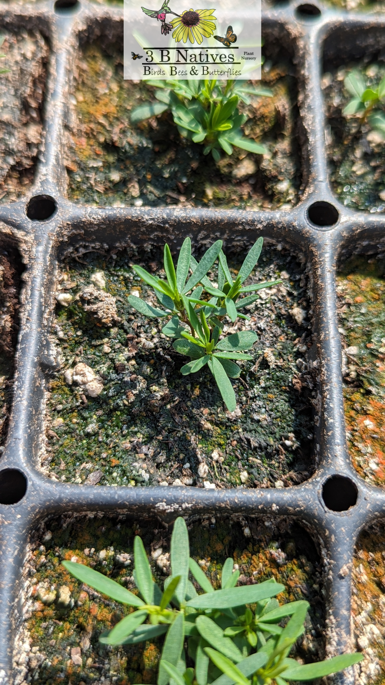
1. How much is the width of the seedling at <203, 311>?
0.023 meters.
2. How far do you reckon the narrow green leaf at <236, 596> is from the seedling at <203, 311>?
0.044 meters.
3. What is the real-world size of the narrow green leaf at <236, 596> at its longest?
0.014 meters.
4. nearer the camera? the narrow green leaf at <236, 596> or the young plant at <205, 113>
The narrow green leaf.
